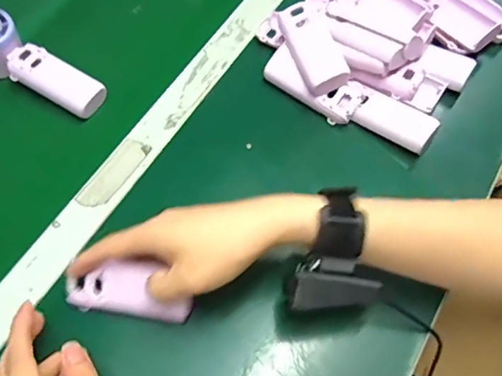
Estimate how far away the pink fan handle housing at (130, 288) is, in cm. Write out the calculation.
Edge pixels: (68, 282), (192, 301)
Real span ≈ 10.4 cm
Span in the image = √((192 - 68)² + (301 - 282)²) = 125 px
Focal length ≈ 500 px
Depth = focal length × real span / span in the image = 500 × 10.4 / 125 = 41.6 cm
